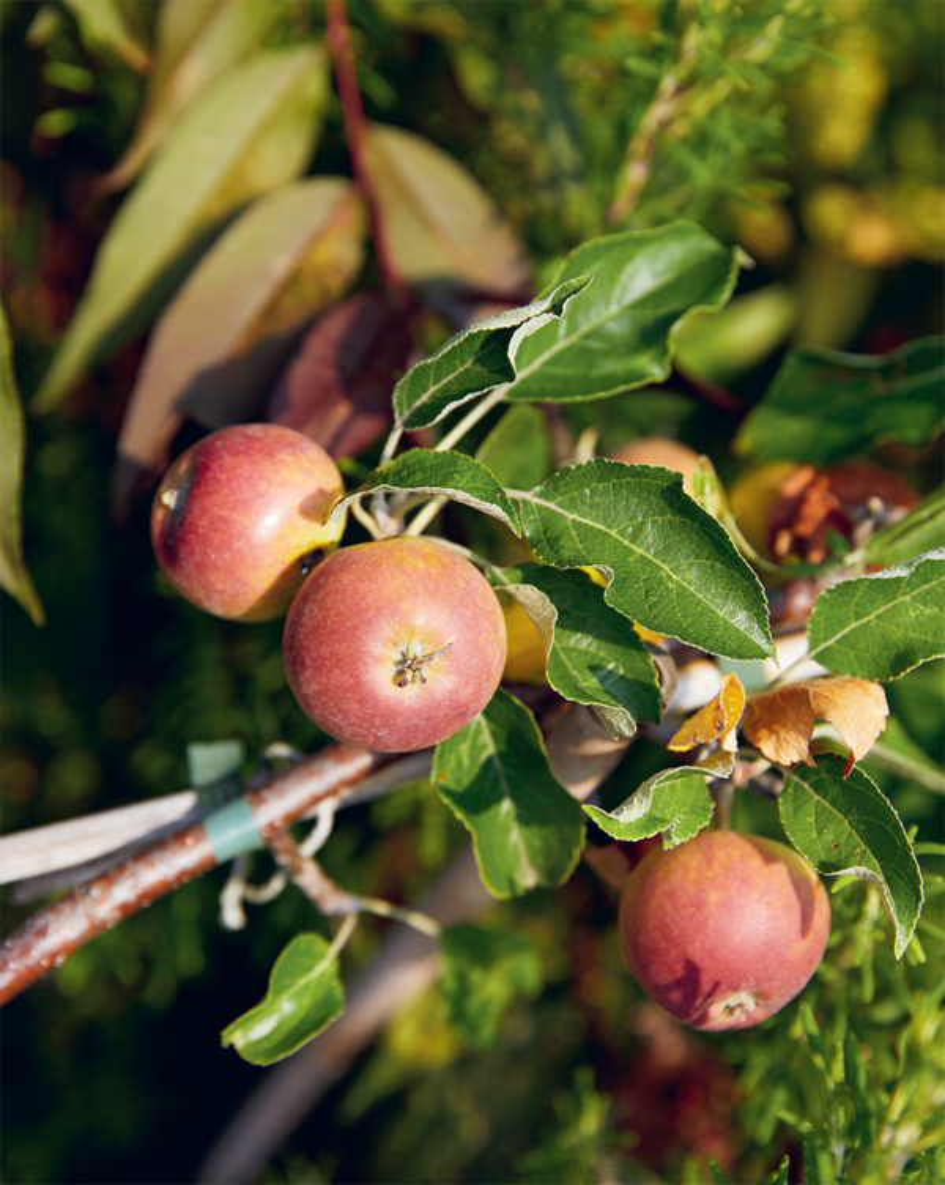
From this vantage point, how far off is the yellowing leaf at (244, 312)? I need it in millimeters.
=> Close to 391 millimeters.
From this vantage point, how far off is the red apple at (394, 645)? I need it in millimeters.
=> Close to 268 millimeters.
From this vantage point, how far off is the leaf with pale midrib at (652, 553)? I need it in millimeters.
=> Close to 278 millimeters.
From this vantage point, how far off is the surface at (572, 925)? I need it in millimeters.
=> Close to 565 millimeters.
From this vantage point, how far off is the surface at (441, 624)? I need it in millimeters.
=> Close to 270 millimeters.
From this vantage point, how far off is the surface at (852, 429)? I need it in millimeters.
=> Close to 387 millimeters.
